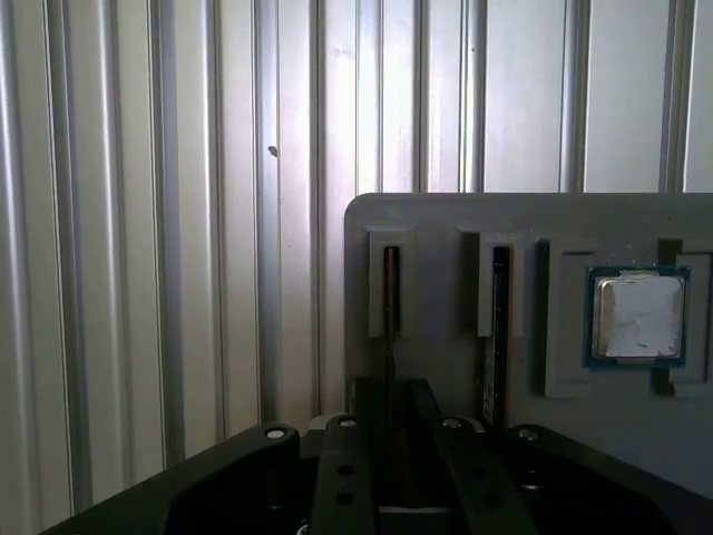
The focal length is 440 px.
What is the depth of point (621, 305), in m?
0.15
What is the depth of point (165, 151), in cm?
17.1
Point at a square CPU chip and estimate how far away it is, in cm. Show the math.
Position in the image: (635, 328)
Endpoints: (586, 317), (684, 317)
Size in pixels = 684 − 586 = 98 px
Physical size ≈ 3.4 cm
Distance from the camera = focal length × physical size ÷ size in pixels = 440 × 3.4 ÷ 98 = 15.3 cm
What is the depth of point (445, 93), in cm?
16.8
